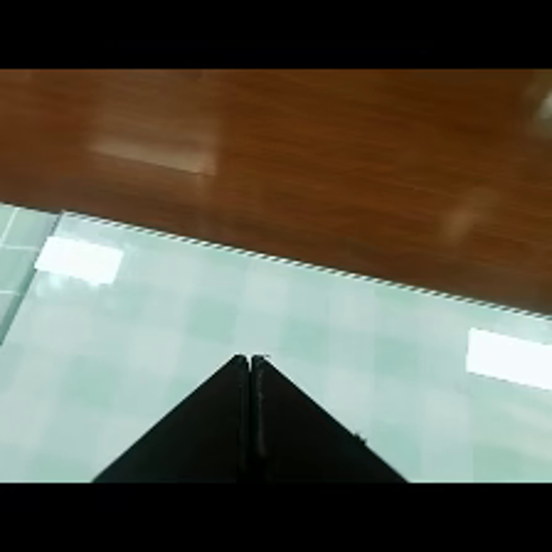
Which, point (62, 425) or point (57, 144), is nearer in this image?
point (62, 425)

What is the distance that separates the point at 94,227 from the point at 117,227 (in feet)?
0.064

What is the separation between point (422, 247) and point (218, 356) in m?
0.239

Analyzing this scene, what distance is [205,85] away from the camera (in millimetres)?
679

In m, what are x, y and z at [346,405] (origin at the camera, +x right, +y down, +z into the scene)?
(0.069, 0.093, 0.460)

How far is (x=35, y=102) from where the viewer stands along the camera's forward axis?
2.057 ft

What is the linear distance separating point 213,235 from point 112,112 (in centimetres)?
20.3

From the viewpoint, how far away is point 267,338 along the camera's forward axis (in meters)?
0.487

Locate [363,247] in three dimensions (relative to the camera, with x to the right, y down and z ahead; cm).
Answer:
(10.2, -3.6, 56.8)

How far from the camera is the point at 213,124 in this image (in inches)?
25.54

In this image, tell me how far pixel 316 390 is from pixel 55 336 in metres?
0.207

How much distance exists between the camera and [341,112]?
0.688 meters

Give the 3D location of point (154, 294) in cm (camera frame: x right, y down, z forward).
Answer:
(-8.7, 0.8, 49.8)

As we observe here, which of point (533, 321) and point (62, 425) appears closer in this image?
point (62, 425)

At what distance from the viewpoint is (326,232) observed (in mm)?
573

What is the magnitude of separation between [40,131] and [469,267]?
1.473 ft

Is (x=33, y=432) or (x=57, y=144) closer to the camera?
(x=33, y=432)

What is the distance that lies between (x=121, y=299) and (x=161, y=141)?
0.210 meters

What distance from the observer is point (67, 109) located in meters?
0.630

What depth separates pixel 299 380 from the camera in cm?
46.7

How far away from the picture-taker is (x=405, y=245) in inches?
22.71
